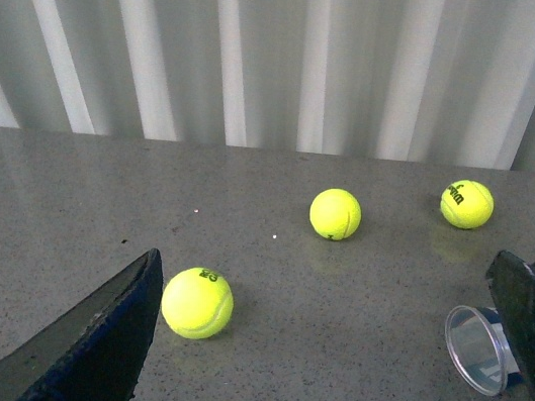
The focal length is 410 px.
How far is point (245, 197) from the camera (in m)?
0.610
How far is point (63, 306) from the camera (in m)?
0.417
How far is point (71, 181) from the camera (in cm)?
62.3
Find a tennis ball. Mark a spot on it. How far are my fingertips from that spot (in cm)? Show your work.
Where the fingertips would meet: pixel (322, 267), depth ~ 10.2 cm
Tennis ball: pixel (196, 298), depth ~ 36.8 cm
Ahead = object depth - fingertip depth = 36.8 - 10.2 = 26.6 cm
Right of the fingertips ~ -9.1 cm
Down from the fingertips ~ 8.5 cm
Straight-line distance = sqrt(ahead**2 + right**2 + down**2) = sqrt(26.6**2 + (-9.1)**2 + 8.5**2) = 29.4 cm
